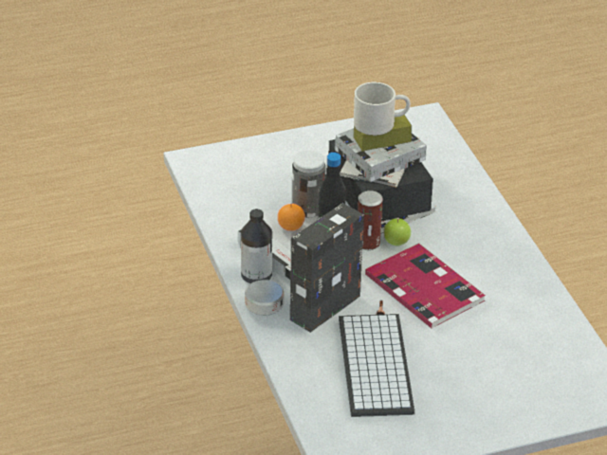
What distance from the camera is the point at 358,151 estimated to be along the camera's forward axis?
14.037ft

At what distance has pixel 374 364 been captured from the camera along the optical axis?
3.938 metres

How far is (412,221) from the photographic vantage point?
4344 millimetres

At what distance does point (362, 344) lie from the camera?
3.986m

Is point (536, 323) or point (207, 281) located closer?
point (536, 323)

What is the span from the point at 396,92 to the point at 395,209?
1.759 metres

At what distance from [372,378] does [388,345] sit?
0.109m

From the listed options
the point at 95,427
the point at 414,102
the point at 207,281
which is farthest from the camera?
the point at 414,102

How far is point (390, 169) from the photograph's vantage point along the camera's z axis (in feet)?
14.027

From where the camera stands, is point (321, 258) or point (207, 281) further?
point (207, 281)

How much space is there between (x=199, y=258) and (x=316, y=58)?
108.6 centimetres

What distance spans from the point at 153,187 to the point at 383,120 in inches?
59.88

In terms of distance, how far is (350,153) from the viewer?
14.099ft

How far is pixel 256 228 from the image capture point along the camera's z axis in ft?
13.399

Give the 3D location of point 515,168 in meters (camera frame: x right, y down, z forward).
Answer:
(0.637, -0.178, 5.714)

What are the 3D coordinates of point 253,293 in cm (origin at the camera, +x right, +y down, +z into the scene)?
(-10.7, 14.2, 408.3)

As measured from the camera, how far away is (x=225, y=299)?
17.119 feet

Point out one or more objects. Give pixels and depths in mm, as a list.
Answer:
- jar (307, 181): 4278 mm
- can (371, 218): 4198 mm
